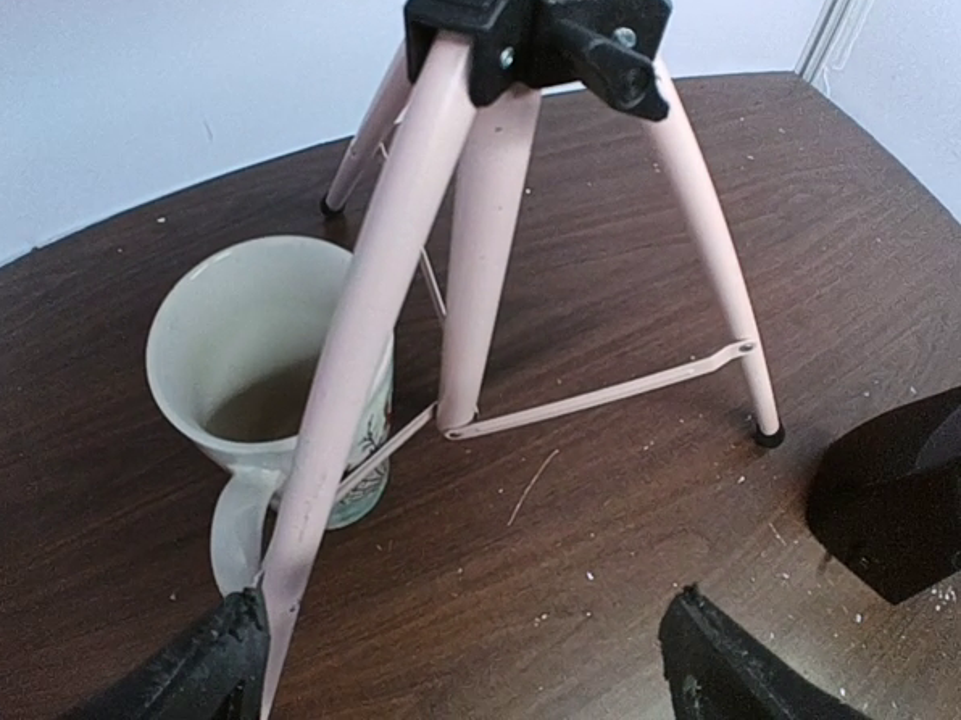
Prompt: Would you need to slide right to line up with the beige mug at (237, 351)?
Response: nope

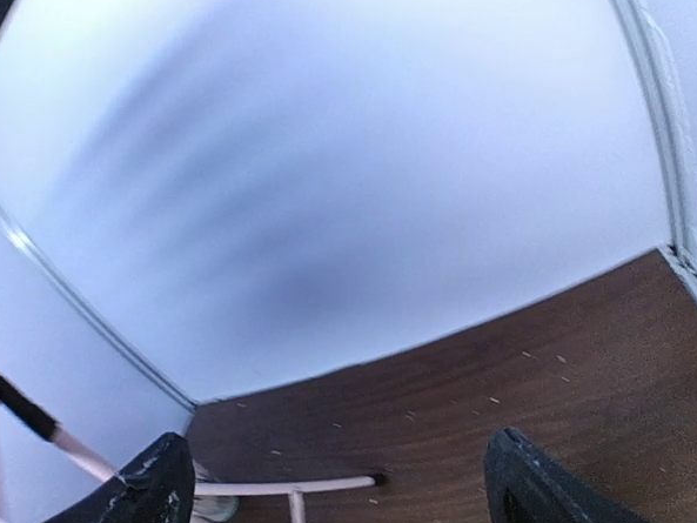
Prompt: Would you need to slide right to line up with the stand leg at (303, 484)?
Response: nope

